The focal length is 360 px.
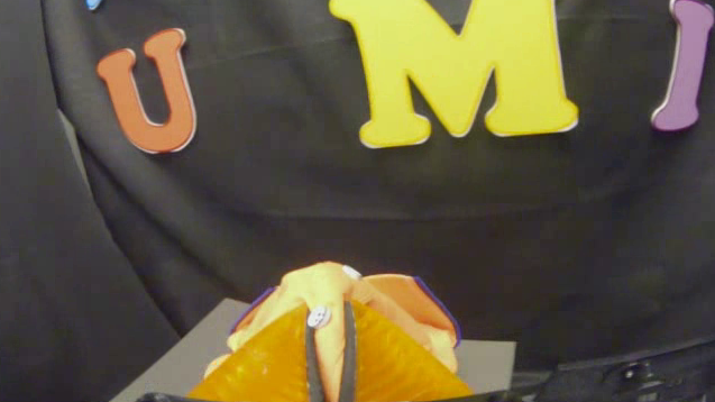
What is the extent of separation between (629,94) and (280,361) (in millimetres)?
635

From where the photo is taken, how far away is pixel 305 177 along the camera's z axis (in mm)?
670

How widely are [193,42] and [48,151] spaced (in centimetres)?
58.3

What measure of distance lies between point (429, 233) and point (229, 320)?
0.409 metres

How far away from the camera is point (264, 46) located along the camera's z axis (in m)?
0.527

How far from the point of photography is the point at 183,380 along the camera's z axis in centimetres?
30.8

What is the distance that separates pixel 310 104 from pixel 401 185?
0.737 feet

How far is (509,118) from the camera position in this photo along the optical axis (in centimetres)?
51.9

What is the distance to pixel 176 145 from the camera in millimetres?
689

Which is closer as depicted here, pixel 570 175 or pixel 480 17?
pixel 480 17

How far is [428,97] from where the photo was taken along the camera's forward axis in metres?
0.530

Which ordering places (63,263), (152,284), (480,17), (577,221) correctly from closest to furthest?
(480,17) < (577,221) < (63,263) < (152,284)

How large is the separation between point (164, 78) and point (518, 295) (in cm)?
92.4

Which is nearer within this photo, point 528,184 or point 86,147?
point 528,184

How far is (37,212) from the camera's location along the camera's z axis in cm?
67.3

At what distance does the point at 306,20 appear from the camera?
48.8 cm

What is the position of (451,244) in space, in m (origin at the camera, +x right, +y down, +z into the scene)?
(0.182, 0.098, 0.682)

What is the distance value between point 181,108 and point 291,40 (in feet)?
0.941

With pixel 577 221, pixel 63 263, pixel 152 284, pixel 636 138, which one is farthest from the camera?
pixel 152 284

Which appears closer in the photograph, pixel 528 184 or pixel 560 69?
pixel 560 69

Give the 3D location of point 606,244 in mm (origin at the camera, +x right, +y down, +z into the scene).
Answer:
(525, 121, 624)

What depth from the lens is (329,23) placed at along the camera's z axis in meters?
0.487

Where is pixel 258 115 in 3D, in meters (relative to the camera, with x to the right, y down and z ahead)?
(-0.175, -0.173, 0.609)
